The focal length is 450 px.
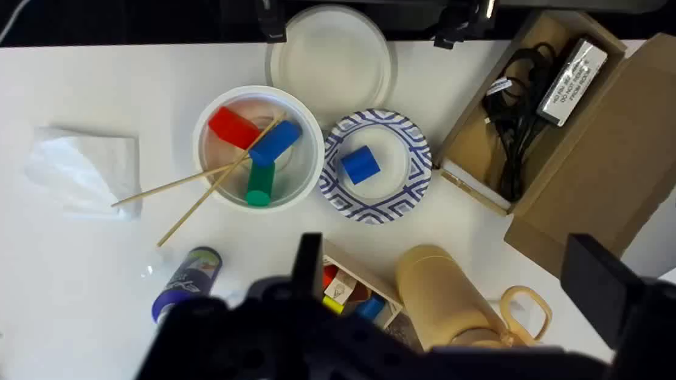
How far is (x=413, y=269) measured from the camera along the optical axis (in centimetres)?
59.6

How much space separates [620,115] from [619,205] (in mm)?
123

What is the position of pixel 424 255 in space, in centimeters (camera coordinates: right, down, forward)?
(12.0, 9.2, 61.2)

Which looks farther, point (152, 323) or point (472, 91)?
point (152, 323)

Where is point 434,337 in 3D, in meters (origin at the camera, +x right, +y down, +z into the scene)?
(0.102, 0.156, 0.463)

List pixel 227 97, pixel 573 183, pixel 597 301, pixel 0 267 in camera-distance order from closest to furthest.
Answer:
1. pixel 597 301
2. pixel 227 97
3. pixel 573 183
4. pixel 0 267

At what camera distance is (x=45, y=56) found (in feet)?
1.812

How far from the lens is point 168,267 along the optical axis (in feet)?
2.050

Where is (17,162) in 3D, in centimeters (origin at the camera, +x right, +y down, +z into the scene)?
(-40.1, -3.4, 57.9)

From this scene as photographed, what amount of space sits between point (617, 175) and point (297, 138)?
39.8 centimetres

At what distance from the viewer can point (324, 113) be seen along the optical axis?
0.587 m

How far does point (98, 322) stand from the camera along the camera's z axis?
0.637 meters

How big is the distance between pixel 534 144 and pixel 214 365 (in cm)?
61.0

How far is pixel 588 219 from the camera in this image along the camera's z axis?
540 millimetres

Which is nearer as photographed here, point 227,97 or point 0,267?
point 227,97

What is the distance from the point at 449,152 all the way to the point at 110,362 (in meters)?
0.569

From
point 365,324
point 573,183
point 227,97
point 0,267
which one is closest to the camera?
point 365,324

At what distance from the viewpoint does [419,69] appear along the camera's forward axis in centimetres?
58.3

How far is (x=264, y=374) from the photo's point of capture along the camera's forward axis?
0.380 ft

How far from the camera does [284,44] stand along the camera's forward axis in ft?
1.834

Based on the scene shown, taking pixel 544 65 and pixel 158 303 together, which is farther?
pixel 544 65

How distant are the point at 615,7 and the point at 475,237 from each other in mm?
335

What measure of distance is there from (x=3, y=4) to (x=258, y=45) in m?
0.955
